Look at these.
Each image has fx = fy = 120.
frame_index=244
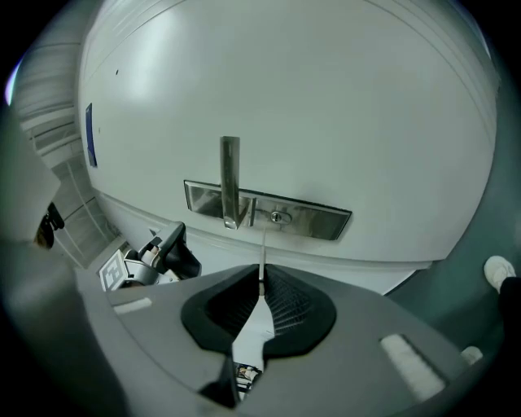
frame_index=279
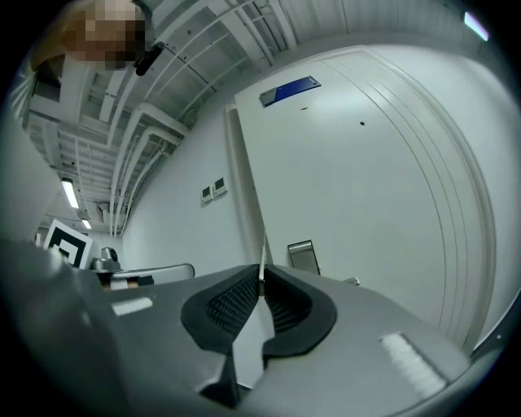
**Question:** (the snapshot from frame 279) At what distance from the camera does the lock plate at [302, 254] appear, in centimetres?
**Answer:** Roughly 32.2 centimeters from the viewpoint.

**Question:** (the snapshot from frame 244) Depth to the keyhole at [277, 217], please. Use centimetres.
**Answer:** 22.1 centimeters or so.

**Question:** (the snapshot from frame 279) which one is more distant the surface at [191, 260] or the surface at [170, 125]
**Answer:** The surface at [170, 125], it's more distant.

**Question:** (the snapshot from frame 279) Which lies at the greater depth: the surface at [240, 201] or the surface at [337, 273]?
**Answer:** The surface at [240, 201] is farther.

